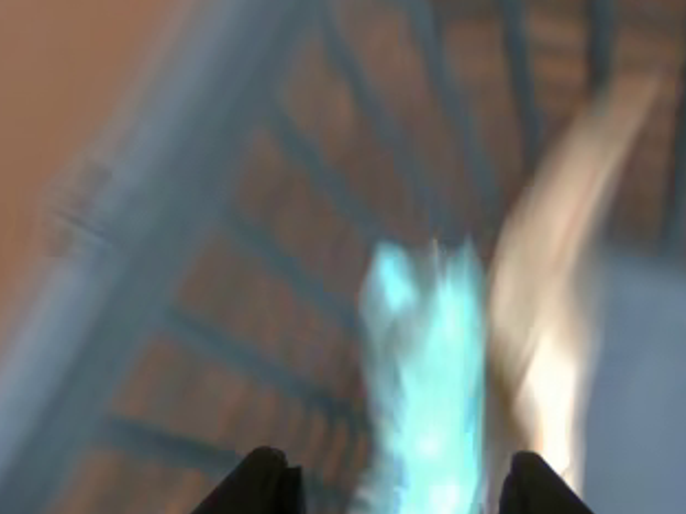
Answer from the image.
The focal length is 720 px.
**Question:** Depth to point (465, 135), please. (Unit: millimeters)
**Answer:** 302 millimeters

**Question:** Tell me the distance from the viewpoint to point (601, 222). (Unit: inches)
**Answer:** 14.0 inches

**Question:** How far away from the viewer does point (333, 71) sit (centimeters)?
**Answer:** 24.2 centimeters

